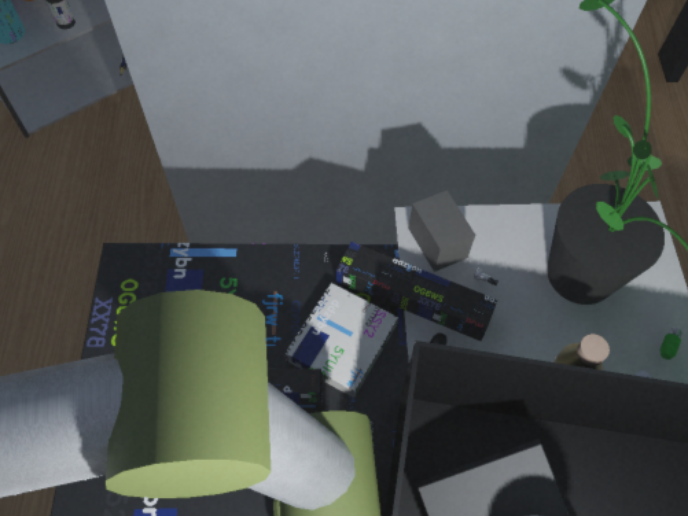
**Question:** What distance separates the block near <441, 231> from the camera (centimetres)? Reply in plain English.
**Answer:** About 90.0 centimeters from the camera.

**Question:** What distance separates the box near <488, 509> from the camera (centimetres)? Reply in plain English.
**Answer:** About 68.9 centimeters from the camera.

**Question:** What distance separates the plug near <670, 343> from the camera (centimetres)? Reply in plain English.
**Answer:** About 87.2 centimeters from the camera.

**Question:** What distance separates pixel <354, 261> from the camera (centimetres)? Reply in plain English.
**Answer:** About 90.3 centimeters from the camera.

